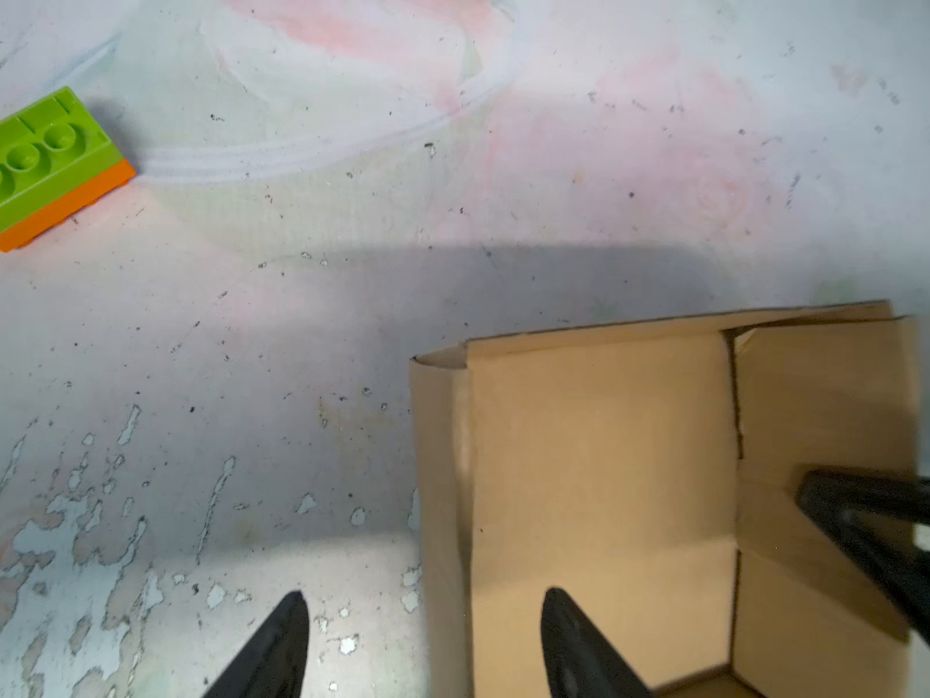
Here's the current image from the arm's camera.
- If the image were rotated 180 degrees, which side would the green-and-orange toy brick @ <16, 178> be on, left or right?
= right
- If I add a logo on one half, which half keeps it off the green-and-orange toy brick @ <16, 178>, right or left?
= right
